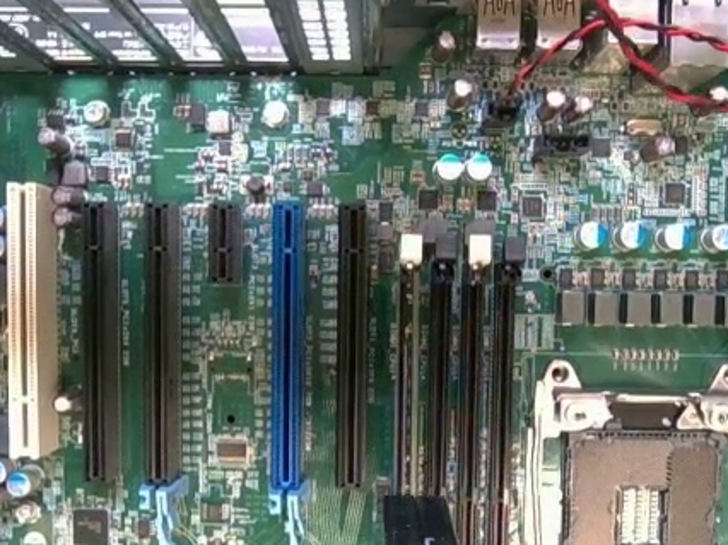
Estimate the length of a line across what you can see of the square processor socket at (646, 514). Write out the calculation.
Actual span ≈ 4.8 cm
Endpoints: (569, 511), (714, 518)
Span in the image = √((714 − 569)² + (518 − 511)²) = 145 px
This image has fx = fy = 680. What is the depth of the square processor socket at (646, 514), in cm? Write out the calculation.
Distance from the camera = focal length × actual span / span in the image = 680 × 4.8 / 145 = 22.5 cm
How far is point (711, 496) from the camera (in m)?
0.22
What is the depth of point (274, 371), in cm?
21.3
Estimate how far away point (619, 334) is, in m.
0.22
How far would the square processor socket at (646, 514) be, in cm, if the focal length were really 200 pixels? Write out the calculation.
Distance from the camera = focal length × actual span / span in the image = 200 × 4.8 / 145 = 6.6 cm
